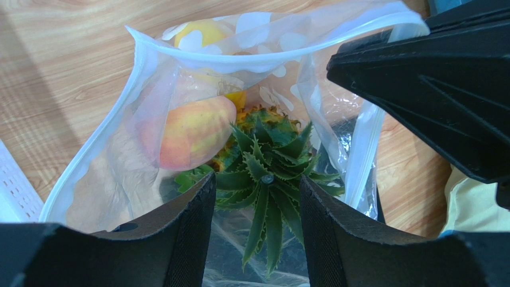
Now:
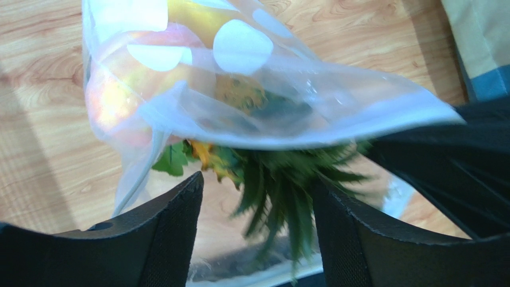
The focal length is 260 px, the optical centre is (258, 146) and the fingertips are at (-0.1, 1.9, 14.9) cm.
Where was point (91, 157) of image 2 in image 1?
[82, 64]
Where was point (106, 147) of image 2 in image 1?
[98, 55]
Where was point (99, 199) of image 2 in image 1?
[94, 107]
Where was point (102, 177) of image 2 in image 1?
[96, 85]
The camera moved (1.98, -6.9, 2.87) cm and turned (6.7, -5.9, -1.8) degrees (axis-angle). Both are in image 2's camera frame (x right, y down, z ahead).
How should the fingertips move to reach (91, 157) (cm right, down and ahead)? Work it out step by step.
Same point in image 1: (82, 64)
Lens distortion: small
Without the rotation = (82, 64) rotated by (-6.7, 5.9, 1.8) degrees = (125, 96)
Disparity in y = 96 − 157 = -61 px
Pixels from centre = 96 − 146 = -50 px
Depth = (focal length × move down − pixels from centre × move ahead) / disparity = (260 × (-6.9) − (-50) × 2.87) / (-61) = (-1794 − (-143.5)) / (-61) = -1650.5 / (-61) = 27.1 cm
Right of the camera ≈ -17.7 cm
Down from the camera ≈ 1.2 cm
From the fingertips = (right, down, depth) − fingertips = (-17.7, 1.2, 27.1) − (-0.1, 1.9, 14.9) = (-17.6, -0.7, 12.2) cm
If I closed now, would that point be between the fingertips? no
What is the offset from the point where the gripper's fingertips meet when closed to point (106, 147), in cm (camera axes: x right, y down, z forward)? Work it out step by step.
Same point in image 1: (98, 55)
Lens distortion: small
Without the rotation = (98, 55) rotated by (-6.7, 5.9, 1.8) degrees = (139, 88)
Disparity in y = 88 − 147 = -59 px
Pixels from centre = 88 − 146 = -58 px
Depth = (focal length × move down − pixels from centre × move ahead) / disparity = (260 × (-6.9) − (-58) × 2.87) / (-59) = (-1794 − (-166.46)) / (-59) = -1627.54 / (-59) = 27.6 cm
Right of the camera ≈ -16.3 cm
Down from the camera ≈ 0.2 cm
From the fingertips = (right, down, depth) − fingertips = (-16.3, 0.2, 27.6) − (-0.1, 1.9, 14.9) = (-16.2, -1.7, 12.7) cm
If I closed now, would that point be between the fingertips? no
